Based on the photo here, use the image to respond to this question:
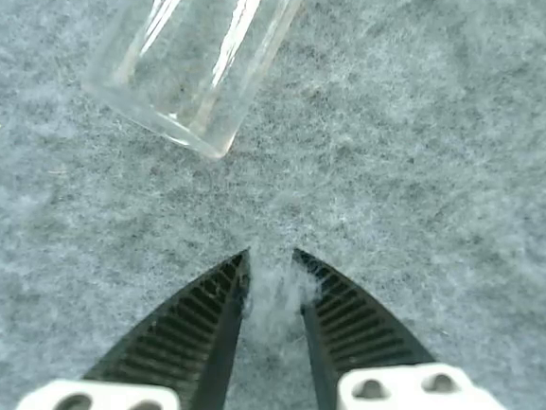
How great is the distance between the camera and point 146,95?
0.139 meters

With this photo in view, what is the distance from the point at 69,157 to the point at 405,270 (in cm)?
11.3

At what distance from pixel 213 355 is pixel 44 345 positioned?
0.251ft

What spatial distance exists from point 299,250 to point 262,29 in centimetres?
7.2

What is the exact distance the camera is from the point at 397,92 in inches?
5.30

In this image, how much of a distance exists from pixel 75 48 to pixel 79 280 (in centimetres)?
7.6

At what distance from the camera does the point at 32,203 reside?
13.9 centimetres

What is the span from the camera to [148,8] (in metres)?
0.141

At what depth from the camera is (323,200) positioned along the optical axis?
13.4cm

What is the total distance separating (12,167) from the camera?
14.0 cm

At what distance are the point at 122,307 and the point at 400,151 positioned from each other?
0.100 metres

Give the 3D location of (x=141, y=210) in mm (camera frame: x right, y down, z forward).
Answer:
(-42, 2, 137)

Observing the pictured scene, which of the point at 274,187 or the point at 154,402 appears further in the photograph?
the point at 274,187

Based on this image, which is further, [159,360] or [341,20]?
[341,20]

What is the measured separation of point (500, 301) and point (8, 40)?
0.587 ft

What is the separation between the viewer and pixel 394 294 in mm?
131

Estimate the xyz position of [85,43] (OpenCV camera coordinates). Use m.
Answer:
(-0.062, -0.053, 0.141)

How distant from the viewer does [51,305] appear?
137mm

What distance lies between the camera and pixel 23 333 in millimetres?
137

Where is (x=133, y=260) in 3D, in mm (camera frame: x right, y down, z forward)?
(-44, 18, 137)

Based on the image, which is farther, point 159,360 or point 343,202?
point 343,202
